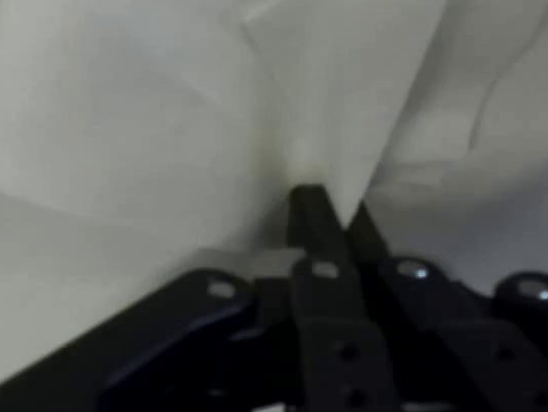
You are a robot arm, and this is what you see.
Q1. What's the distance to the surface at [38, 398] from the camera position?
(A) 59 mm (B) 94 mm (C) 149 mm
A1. B

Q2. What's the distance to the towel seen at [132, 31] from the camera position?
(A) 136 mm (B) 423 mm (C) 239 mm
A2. A

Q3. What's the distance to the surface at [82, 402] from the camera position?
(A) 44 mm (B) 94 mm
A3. B

